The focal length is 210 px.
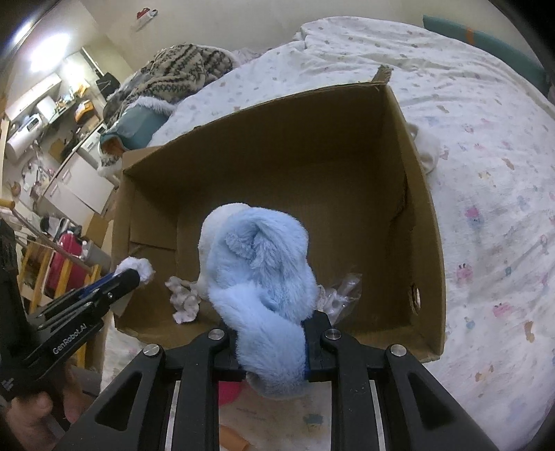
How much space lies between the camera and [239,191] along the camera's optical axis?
0.823ft

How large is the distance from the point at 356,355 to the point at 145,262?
196mm

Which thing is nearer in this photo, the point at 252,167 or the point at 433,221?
the point at 433,221

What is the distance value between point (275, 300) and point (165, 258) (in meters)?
0.22

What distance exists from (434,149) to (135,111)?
0.69 meters

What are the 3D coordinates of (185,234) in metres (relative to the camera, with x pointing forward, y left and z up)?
(0.272, 0.123, 0.008)

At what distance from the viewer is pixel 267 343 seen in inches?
2.79

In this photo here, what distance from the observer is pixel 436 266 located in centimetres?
9.1

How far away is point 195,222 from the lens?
0.27m

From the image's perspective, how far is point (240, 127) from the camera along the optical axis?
0.521ft

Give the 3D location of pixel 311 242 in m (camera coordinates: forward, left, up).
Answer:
(0.211, -0.035, -0.002)

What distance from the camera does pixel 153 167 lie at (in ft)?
0.65

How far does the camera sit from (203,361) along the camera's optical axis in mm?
61

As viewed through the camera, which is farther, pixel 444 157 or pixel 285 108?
pixel 444 157

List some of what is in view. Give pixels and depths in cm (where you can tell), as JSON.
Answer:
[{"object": "cardboard box", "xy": [420, 194], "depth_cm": 10.3}, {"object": "crinkled clear wrapper", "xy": [342, 295]}, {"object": "blue plush toy", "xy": [260, 278], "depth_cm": 8.7}]

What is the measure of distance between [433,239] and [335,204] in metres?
0.12

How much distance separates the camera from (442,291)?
84 mm

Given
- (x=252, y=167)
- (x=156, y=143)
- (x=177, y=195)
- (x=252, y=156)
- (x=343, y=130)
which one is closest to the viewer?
(x=343, y=130)
